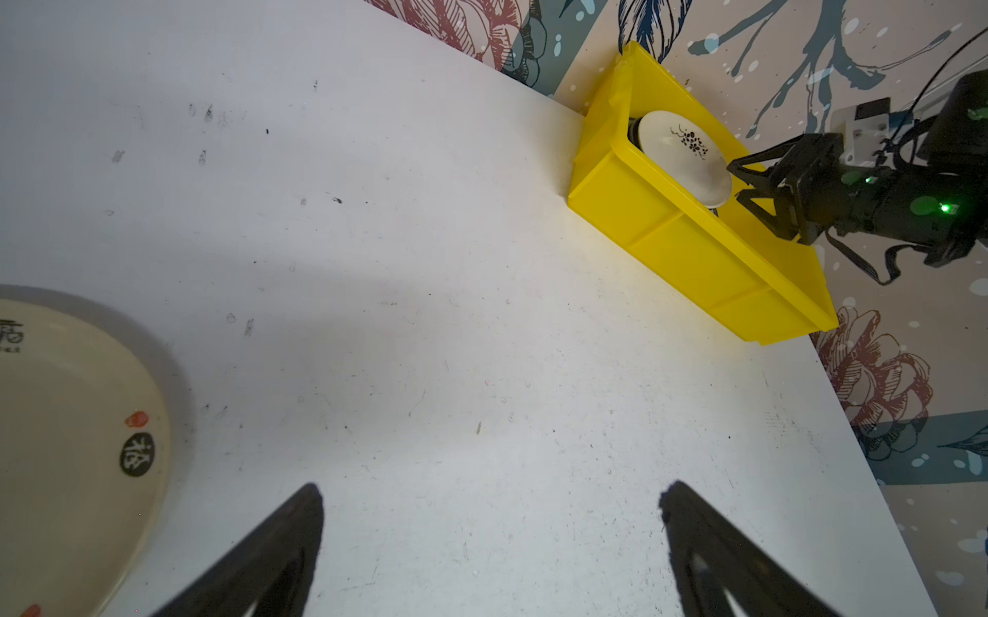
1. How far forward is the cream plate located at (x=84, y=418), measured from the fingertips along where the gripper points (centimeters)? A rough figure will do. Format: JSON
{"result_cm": 6}
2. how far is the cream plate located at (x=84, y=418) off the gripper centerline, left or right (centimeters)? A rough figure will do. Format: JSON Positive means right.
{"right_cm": -19}
